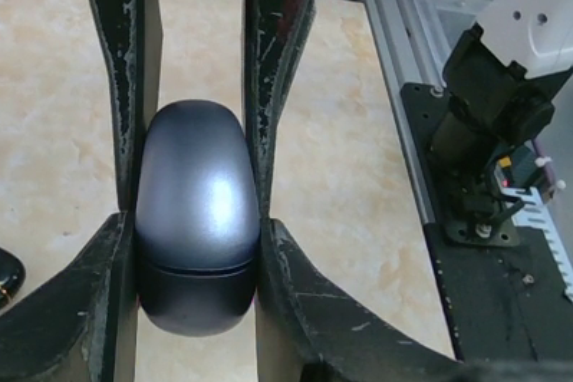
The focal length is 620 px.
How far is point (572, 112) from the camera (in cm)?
68.7
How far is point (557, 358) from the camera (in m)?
0.477
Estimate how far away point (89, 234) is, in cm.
48.4
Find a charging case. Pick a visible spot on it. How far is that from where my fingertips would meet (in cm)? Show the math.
Where the fingertips would meet: at (195, 235), depth ≈ 14.9 cm
Charging case: at (197, 213), depth ≈ 12.5 cm
Forward = object depth − fingertip depth = 12.5 − 14.9 = -2.4 cm
Right of the fingertips ≈ 0.0 cm
Down from the fingertips ≈ -0.8 cm
Total distance = √(forward² + right² + down²) = √((-2.4)² + 0.0² + (-0.8)²) = 2.5 cm
